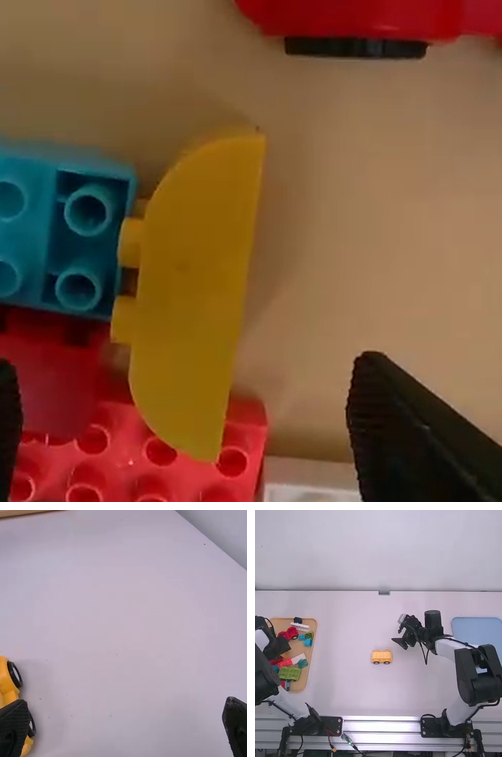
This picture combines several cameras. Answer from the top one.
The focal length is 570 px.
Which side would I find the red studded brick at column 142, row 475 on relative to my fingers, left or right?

left

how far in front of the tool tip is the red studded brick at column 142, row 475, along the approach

2.2 cm

